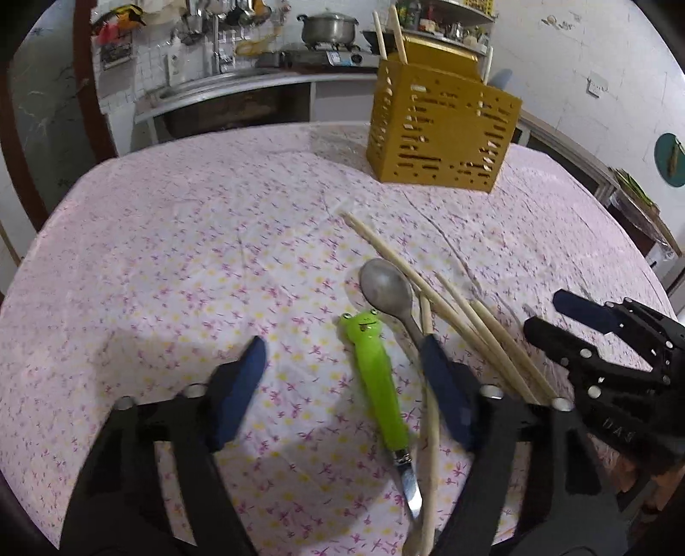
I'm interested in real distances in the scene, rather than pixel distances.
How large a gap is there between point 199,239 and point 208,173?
114mm

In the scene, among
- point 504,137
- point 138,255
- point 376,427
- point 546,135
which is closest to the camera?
point 376,427

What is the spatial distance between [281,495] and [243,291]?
12.2cm

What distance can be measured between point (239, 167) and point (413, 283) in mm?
221

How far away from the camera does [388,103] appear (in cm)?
21.2

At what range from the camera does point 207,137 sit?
32.6 cm

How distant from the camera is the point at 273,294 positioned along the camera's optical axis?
0.161m

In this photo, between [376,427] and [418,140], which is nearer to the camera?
[376,427]

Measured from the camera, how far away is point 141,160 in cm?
28.4

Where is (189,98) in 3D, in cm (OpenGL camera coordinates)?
(-43.6, 49.9, -53.7)

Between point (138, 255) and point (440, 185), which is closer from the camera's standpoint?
point (138, 255)

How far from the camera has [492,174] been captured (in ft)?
0.866

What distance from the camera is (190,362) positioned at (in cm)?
12.5

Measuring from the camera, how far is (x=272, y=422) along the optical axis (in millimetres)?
113

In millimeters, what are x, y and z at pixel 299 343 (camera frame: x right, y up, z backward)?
(-24, -39, -143)

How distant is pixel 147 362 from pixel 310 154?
267 millimetres

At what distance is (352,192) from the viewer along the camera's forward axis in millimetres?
237
